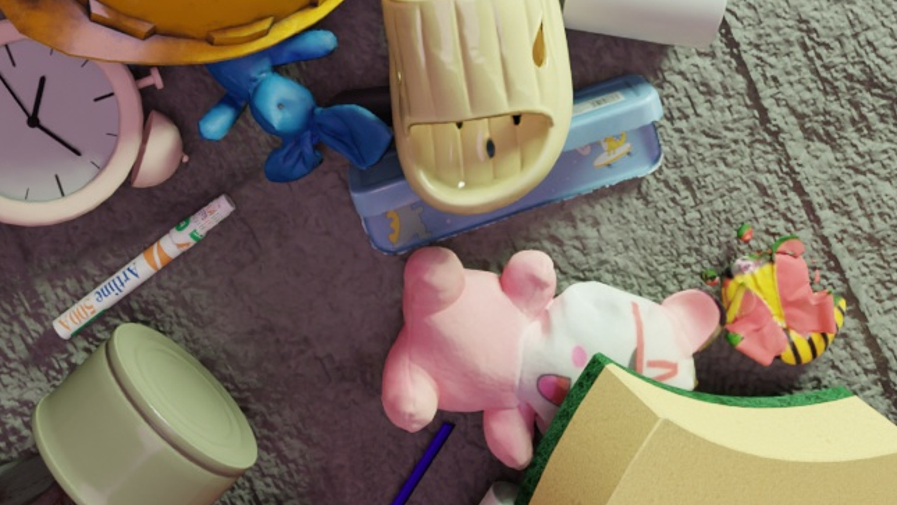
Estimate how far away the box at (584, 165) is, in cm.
83.8
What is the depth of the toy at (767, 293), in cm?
86.4
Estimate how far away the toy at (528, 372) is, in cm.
84.2
